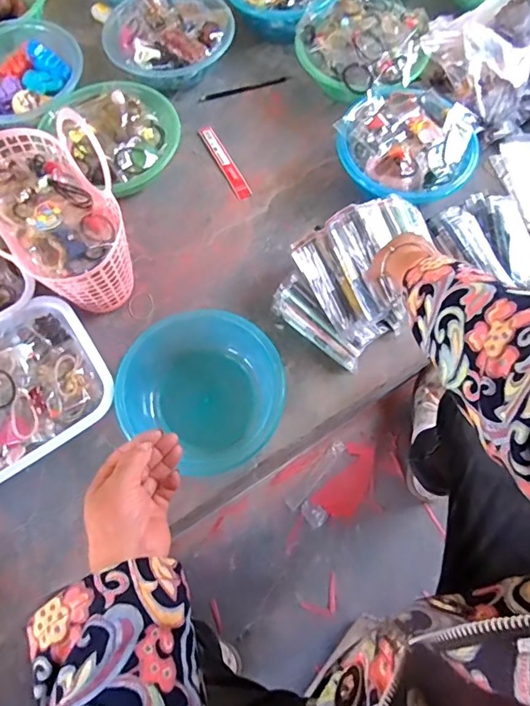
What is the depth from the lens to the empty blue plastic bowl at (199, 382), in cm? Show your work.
Edge pixels: (113, 392), (286, 392)
Physical size across the line of sight ≈ 24.2 cm
Size in pixels = 286 − 113 = 173 px
Focal length ≈ 470 px
Distance from the camera = focal length × physical size ÷ size in pixels = 470 × 24.2 ÷ 173 = 65.7 cm
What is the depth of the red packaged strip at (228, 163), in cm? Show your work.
Edge pixels: (203, 127), (247, 199)
Physical size across the line of sight ≈ 15.0 cm
Size in pixels = √((247 − 203)² + (199 − 127)²) = 84 px
Distance from the camera = focal length × physical size ÷ size in pixels = 470 × 15.0 ÷ 84 = 83.9 cm
